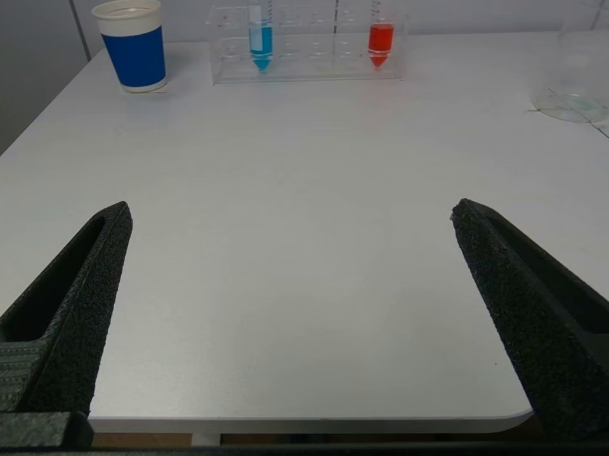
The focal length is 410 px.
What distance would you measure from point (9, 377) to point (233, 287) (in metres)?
0.213

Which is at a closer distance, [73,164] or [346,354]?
[346,354]

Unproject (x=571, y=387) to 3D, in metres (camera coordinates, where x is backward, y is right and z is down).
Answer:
(-0.078, 0.048, 0.029)

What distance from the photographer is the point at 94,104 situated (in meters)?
0.474

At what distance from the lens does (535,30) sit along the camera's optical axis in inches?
26.07

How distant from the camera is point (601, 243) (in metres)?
0.314

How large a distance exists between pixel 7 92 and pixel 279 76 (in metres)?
0.592

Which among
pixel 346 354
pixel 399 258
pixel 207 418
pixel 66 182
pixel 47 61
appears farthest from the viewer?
pixel 47 61

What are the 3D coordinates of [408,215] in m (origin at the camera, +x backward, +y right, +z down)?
(-0.332, 0.081, -0.010)

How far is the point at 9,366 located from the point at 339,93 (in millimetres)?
476

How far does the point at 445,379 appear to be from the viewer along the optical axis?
231 millimetres

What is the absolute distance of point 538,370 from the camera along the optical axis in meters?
0.087

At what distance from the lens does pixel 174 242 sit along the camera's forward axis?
0.305 metres

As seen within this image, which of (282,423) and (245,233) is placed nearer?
(282,423)

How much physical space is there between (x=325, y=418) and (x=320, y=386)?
0.018 metres

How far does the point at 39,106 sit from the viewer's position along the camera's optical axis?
76.0cm

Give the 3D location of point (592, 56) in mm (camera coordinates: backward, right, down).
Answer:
(-424, 280, -168)

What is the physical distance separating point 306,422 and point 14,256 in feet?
0.815

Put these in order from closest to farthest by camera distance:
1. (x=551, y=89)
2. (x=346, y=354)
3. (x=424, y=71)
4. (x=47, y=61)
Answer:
(x=346, y=354), (x=551, y=89), (x=424, y=71), (x=47, y=61)

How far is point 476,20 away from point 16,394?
0.761 meters

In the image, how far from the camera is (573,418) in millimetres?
78

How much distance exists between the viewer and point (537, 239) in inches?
12.46

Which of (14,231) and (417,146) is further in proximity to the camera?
(417,146)
